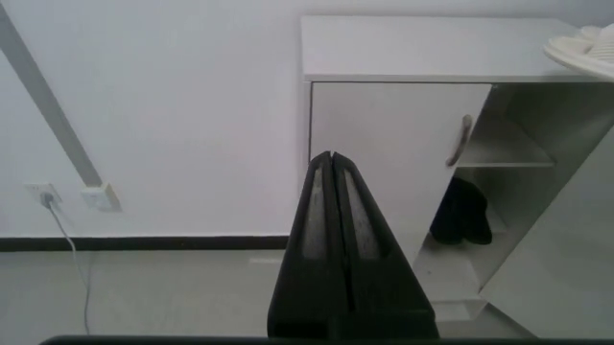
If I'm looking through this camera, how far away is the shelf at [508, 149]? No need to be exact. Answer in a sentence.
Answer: It's about 24 inches away.
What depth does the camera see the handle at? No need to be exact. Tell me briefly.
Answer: 18 inches.
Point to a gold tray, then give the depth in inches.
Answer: I can't answer that: there isn't a gold tray in the photo.
